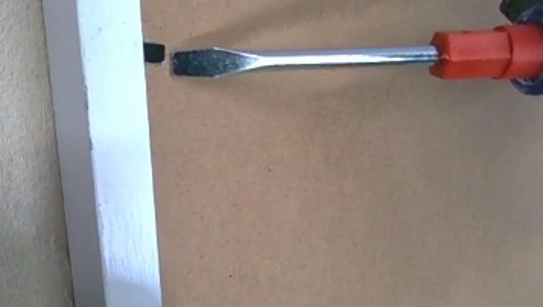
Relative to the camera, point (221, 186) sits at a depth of 7 in.
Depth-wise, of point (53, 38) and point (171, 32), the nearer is point (53, 38).
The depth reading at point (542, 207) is 12 in.
